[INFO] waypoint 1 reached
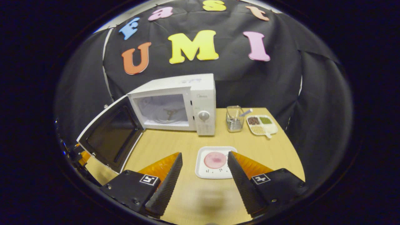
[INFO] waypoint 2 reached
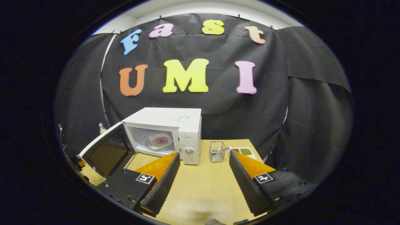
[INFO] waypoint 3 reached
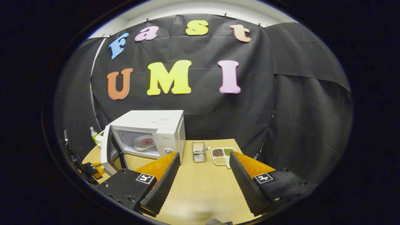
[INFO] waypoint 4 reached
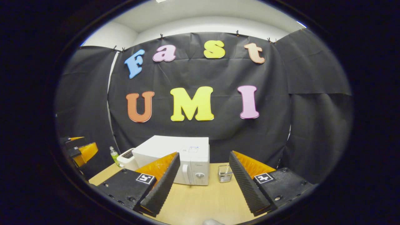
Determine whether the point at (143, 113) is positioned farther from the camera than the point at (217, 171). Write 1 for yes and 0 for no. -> 1
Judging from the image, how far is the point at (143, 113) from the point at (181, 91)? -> Just about 41.5 centimetres.
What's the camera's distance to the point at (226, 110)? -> 79.9 centimetres or so.
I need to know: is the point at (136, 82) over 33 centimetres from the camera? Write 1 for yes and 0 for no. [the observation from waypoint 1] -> 1
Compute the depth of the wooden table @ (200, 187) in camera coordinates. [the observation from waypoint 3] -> The camera is 33.9 centimetres from the wooden table @ (200, 187).
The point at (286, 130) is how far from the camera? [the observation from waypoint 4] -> The depth is 71.5 centimetres.
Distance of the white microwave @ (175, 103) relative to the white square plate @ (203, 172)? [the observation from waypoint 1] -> roughly 50.6 centimetres
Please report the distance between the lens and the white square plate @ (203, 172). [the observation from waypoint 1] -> 29.9 centimetres, roughly.
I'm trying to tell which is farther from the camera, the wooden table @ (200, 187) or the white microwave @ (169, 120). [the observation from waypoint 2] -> Farther: the white microwave
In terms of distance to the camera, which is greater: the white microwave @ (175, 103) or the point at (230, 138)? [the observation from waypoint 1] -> The white microwave @ (175, 103) is the farther one.
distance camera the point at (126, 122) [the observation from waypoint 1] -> Roughly 39.7 centimetres.
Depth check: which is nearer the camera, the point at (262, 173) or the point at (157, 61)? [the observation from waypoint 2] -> The point at (262, 173).
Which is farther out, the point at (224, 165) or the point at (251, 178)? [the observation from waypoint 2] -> The point at (224, 165) is further.
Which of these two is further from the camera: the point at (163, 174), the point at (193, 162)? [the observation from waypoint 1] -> The farther one is the point at (193, 162).
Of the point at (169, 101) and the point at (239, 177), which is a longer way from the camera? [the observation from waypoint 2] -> I'd go with the point at (169, 101).
